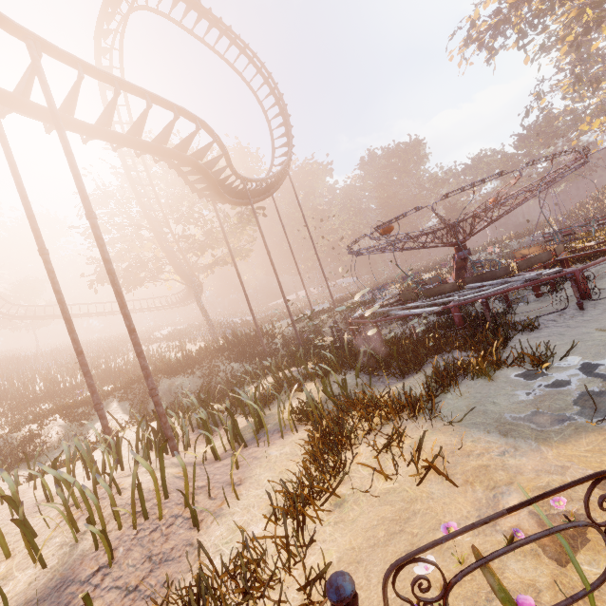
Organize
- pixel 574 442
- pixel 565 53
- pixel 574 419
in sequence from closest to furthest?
pixel 574 442, pixel 574 419, pixel 565 53

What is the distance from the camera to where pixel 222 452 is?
21.4 feet

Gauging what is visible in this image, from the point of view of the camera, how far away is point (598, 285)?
9362 millimetres

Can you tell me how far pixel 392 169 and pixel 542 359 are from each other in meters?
67.0

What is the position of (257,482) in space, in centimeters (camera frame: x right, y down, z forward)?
(-74, 292, 494)

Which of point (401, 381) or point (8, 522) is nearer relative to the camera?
point (8, 522)

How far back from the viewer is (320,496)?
156 inches

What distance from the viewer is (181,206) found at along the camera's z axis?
27036 mm

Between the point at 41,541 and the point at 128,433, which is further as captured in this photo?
the point at 128,433

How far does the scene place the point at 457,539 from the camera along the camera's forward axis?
2785 millimetres

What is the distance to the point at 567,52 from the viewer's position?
46.6 m

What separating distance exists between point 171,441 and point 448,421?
5.48 meters

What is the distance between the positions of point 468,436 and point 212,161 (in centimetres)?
1282

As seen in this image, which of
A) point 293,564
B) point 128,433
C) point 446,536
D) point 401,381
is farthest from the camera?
point 128,433

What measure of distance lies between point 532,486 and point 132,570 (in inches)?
185

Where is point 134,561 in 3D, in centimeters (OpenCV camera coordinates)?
(-215, 330, 388)

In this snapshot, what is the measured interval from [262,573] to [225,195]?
14.8 metres

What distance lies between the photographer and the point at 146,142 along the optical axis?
30.7ft

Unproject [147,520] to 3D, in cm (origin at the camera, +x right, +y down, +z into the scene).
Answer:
(-228, 320, 446)

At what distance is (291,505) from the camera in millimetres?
3683

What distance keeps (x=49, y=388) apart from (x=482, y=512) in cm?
2398

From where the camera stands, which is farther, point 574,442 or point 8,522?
point 8,522

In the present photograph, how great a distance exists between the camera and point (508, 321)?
818 centimetres
